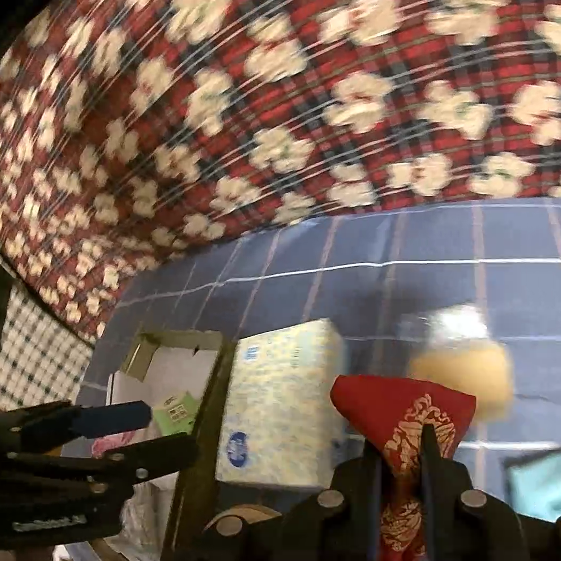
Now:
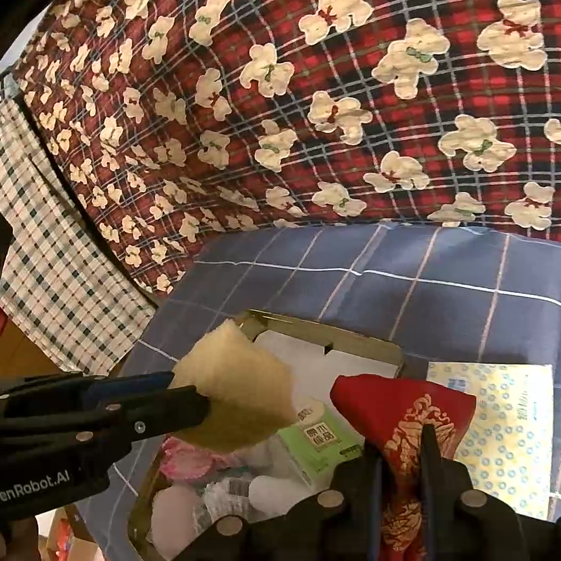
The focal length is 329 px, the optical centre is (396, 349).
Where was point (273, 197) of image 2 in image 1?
[159, 236]
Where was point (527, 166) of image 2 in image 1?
[326, 154]
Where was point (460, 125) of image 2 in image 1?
[259, 140]
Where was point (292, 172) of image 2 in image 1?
[160, 214]
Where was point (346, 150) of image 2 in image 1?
[191, 187]
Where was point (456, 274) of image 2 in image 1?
[290, 265]
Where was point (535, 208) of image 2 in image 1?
[352, 187]
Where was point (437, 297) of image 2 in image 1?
[275, 288]
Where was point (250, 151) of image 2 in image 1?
[130, 204]
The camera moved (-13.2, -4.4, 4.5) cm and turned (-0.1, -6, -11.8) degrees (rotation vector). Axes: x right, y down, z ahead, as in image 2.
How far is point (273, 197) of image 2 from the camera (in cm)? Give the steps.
Match in image 1: (159, 236)
Lens distortion: too large to triangulate
Depth ≈ 42.5 cm
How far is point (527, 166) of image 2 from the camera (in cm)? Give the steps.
Match in image 1: (326, 154)
Lens distortion: too large to triangulate
Depth ≈ 28.1 cm
